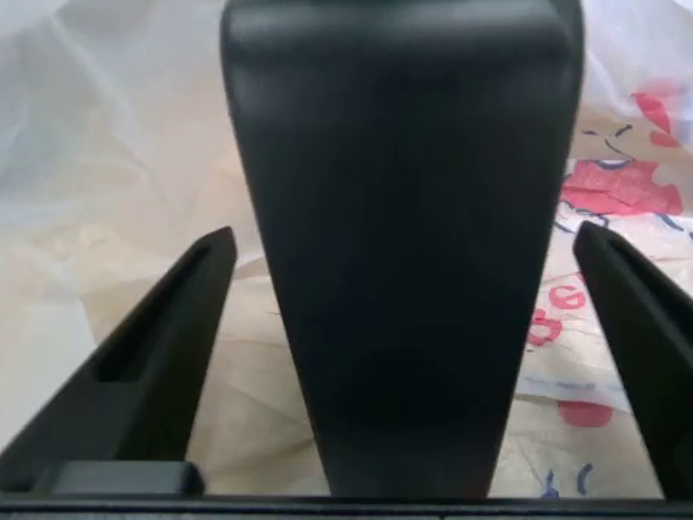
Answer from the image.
<question>What's the distance from my viewpoint to the surface at x=201, y=67 (millimeters)? Just the number.</question>
<answer>158</answer>
<question>I'm wondering how far the surface at x=96, y=435 is from the surface at x=602, y=436. (in millimeters) Just the number.</question>
<answer>114</answer>
<question>How far is the surface at x=121, y=165 from me, looking through this camera (millimeters)? Just the number.</question>
<answer>141</answer>
<question>Depth estimate for the surface at x=605, y=156, please. (in millimeters) Just the number.</question>
<answer>194</answer>
<question>what is distance of the surface at x=683, y=168 to the camera
(in millimeters) Just the number.</question>
<answer>176</answer>
